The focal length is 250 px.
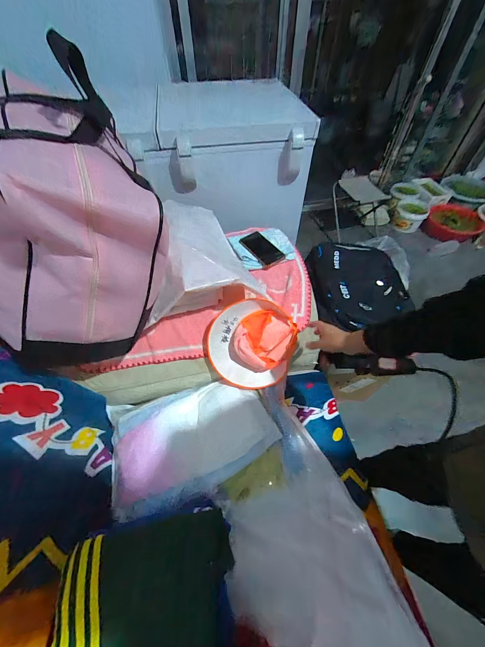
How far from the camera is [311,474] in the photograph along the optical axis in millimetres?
596

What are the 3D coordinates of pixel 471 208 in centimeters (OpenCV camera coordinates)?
(167.3, -83.6, 186.2)

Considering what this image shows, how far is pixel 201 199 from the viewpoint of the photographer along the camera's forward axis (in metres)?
1.069

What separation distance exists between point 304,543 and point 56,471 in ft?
1.761

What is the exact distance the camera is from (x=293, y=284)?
2.502 feet

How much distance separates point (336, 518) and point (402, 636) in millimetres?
203

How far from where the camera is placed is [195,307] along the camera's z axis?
71.0 centimetres

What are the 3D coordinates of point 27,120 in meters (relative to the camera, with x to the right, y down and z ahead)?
(-0.346, -0.325, 0.426)

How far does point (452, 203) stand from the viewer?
1910 millimetres

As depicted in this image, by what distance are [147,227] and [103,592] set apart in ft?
1.913

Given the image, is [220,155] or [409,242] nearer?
[220,155]

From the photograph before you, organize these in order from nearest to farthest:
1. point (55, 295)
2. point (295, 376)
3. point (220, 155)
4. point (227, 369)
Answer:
1. point (55, 295)
2. point (227, 369)
3. point (295, 376)
4. point (220, 155)

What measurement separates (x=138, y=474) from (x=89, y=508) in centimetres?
10.8

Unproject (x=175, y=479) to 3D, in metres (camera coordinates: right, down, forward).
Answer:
(-0.148, 0.351, 0.554)

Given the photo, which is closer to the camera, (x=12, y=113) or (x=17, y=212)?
(x=17, y=212)

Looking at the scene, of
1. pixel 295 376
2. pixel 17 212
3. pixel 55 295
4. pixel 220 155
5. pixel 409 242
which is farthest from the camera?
pixel 409 242

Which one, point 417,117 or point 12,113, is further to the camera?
point 417,117

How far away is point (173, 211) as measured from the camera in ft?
2.421

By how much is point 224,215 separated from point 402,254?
0.855 m

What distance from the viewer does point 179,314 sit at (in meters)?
0.700

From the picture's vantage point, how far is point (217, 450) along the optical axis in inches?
23.49

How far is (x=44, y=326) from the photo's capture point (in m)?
0.428

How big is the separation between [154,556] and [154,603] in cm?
6.1
